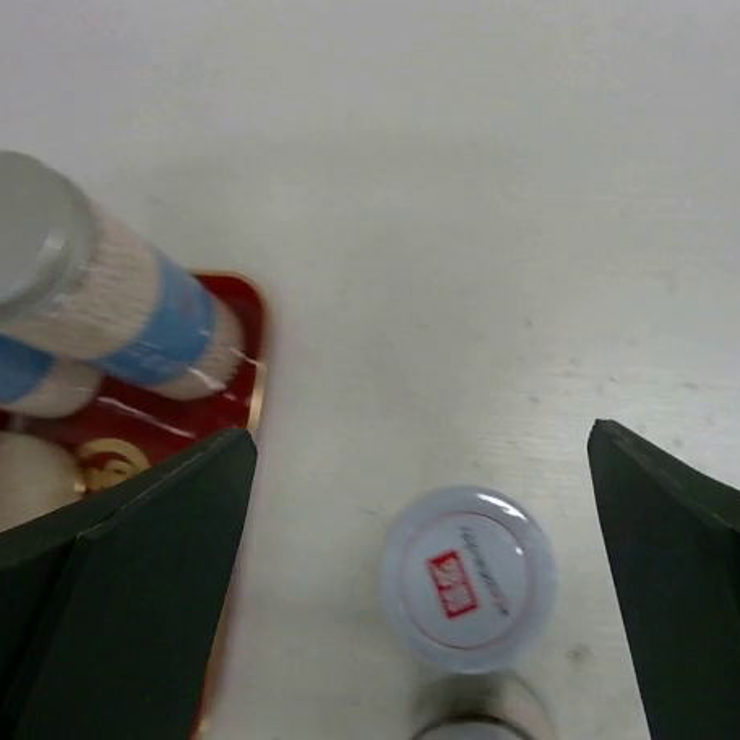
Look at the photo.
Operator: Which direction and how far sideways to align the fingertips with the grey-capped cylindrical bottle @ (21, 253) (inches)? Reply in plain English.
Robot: Roughly 5.1 inches to the left for the grey-capped cylindrical bottle @ (21, 253).
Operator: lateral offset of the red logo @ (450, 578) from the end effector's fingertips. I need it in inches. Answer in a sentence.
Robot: I'd say 0.3 inches to the right.
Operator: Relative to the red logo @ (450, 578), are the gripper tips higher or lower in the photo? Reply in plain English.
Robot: The gripper tips are higher in the photo.
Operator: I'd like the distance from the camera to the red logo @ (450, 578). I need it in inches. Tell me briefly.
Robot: Approximately 8.5 inches.
